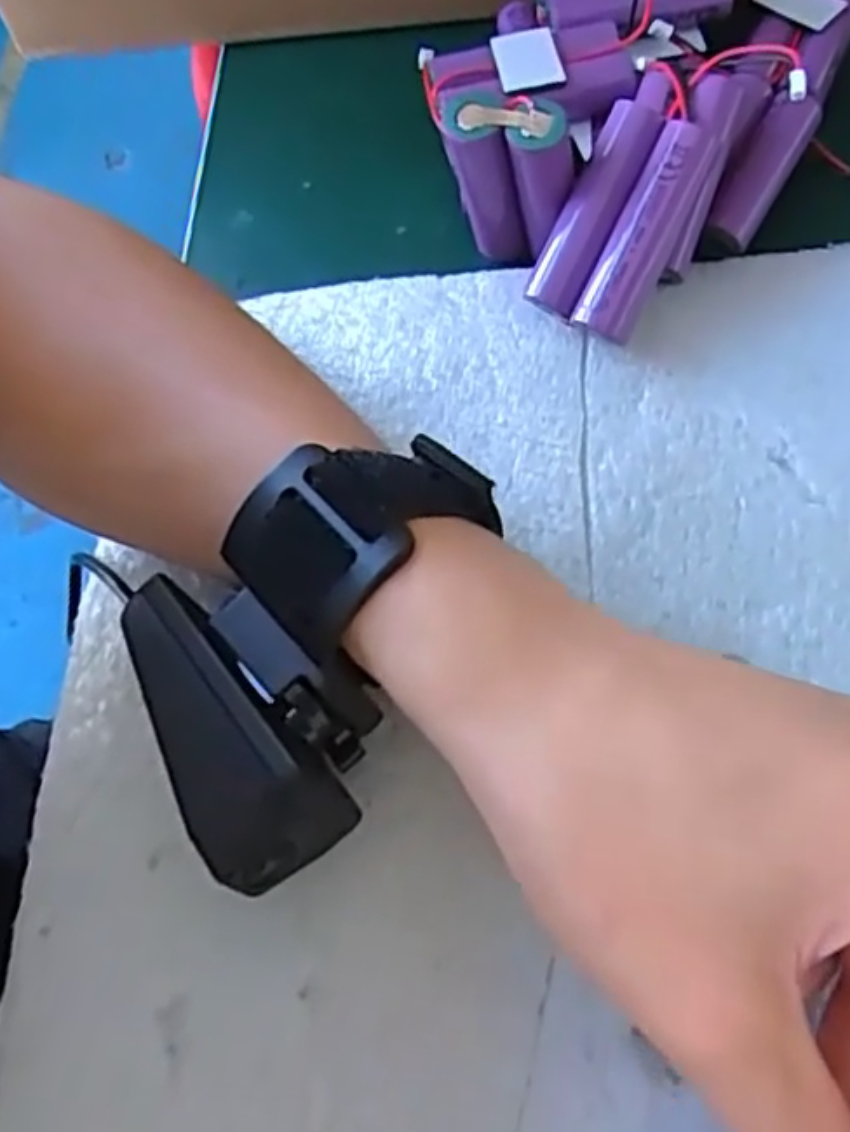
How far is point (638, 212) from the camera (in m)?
0.291
